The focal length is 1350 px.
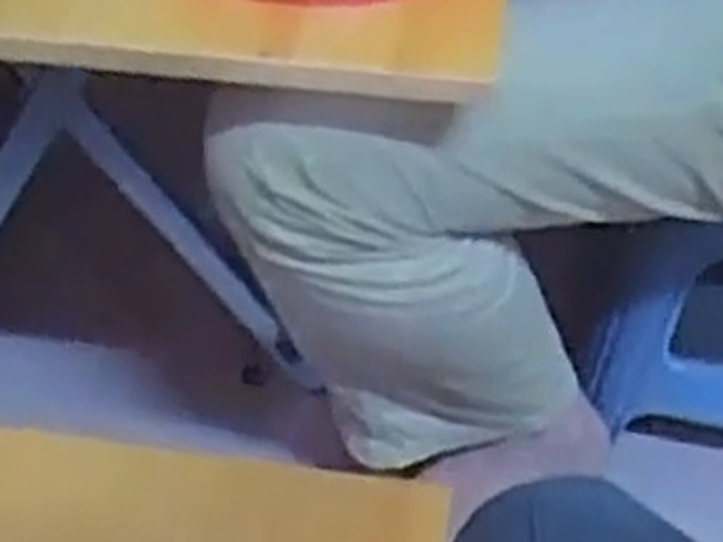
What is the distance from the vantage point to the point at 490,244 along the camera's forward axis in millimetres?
769

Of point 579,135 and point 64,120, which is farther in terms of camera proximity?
point 64,120

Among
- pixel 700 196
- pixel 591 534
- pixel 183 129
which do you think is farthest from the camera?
pixel 183 129

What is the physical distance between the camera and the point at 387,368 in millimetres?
832

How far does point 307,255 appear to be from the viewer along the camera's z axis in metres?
0.72

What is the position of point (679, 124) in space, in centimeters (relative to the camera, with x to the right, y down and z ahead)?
(16.8, -7.7, 70.8)

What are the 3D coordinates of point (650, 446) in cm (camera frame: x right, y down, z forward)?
(23.2, 14.0, 109.2)

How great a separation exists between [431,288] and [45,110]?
1.181 feet

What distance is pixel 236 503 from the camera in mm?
478

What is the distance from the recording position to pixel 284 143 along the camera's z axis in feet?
2.20

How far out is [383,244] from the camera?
2.359ft

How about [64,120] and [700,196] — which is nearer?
[700,196]

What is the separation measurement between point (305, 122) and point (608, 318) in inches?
15.33

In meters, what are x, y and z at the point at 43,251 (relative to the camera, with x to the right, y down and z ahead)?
(-0.253, -0.016, 1.074)

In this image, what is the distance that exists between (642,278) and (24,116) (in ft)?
1.51

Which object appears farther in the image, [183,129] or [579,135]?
[183,129]

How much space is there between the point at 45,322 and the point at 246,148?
1.664 ft

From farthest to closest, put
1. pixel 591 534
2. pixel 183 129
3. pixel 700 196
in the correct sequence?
pixel 183 129 → pixel 700 196 → pixel 591 534

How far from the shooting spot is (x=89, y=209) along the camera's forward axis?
102.4cm

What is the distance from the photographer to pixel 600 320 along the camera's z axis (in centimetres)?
97.4

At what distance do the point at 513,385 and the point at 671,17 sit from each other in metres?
0.26

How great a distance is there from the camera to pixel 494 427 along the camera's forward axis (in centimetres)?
93.1

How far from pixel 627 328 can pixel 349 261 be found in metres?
0.34
